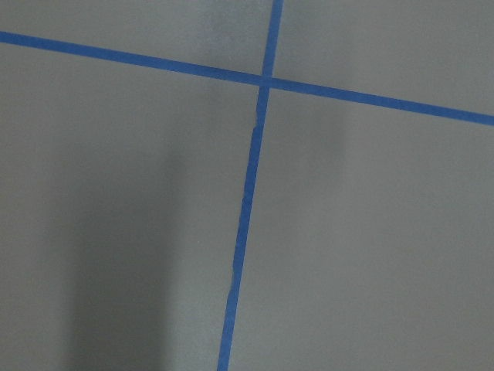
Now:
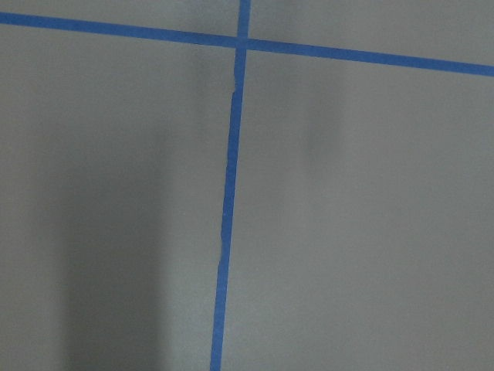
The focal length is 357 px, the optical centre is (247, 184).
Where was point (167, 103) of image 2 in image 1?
[190, 134]
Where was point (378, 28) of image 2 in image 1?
[395, 75]
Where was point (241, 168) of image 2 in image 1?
[256, 201]
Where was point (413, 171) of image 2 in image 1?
[423, 214]
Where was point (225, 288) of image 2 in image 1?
[233, 318]
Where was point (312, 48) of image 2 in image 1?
[332, 90]
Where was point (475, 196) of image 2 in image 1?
[482, 242]
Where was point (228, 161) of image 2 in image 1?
[244, 193]
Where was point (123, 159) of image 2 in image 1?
[144, 185]
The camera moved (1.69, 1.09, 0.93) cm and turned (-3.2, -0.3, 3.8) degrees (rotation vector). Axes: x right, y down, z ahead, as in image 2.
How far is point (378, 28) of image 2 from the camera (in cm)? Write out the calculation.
Same point in image 1: (395, 75)
Lens distortion: small
Without the rotation = (395, 75) rotated by (3.2, 0.3, -3.8) degrees = (392, 43)
Parallax in y = 43 - 28 = 15 px
Pixels from centre = 43 - 184 = -141 px
Depth = (focal length * move down - pixels from centre * move ahead) / parallax = (357 * 1.09 - (-141) * 0.93) / 15 = (389.13 - (-131.13)) / 15 = 520.26 / 15 = 34.7 cm
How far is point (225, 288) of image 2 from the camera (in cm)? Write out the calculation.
Same point in image 1: (233, 318)
Lens distortion: small
Without the rotation = (233, 318) rotated by (3.2, 0.3, -3.8) degrees = (243, 296)
Parallax in x = 243 - 225 = 18 px
Pixels from centre = 243 - 247 = -4 px
Depth = (focal length * move right - pixels from centre * move ahead) / parallax = (357 * 1.69 - (-4) * 0.93) / 18 = (603.33 - (-3.72)) / 18 = 607.05 / 18 = 33.7 cm
